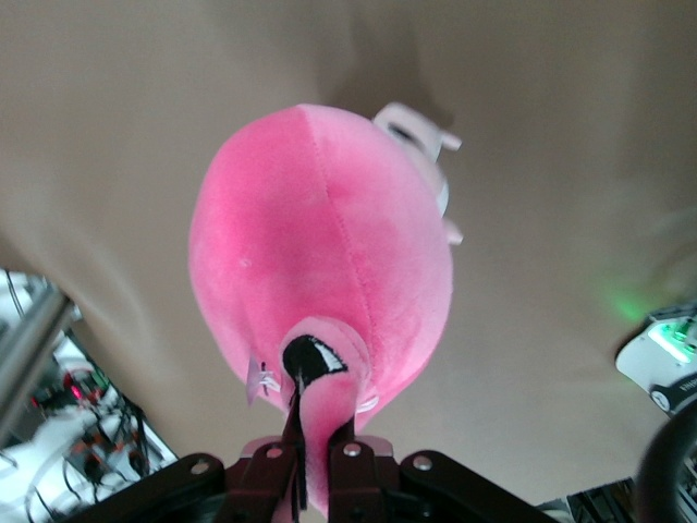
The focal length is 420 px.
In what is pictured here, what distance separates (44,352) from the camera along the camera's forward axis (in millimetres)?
510

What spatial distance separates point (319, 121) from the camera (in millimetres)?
171

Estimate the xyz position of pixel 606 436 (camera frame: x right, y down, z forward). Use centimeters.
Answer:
(67.0, 45.5, 109.6)

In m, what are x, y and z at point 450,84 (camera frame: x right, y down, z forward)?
(0.122, -0.219, 0.514)

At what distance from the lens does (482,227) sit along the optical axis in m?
0.643

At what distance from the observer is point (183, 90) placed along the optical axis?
0.467 m

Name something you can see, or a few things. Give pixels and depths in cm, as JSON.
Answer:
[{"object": "pink toy", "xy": [321, 274], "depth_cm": 15.2}]

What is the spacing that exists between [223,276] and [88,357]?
24.83 inches

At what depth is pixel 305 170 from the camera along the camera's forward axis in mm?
162

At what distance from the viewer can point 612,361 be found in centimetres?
90.6

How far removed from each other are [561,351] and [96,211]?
0.853 meters

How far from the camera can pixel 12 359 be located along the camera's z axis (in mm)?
474

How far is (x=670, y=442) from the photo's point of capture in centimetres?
12.2

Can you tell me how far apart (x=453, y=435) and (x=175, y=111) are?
859mm

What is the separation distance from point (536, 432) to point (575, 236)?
0.566m

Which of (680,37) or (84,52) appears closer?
(84,52)

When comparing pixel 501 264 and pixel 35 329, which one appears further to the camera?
pixel 501 264
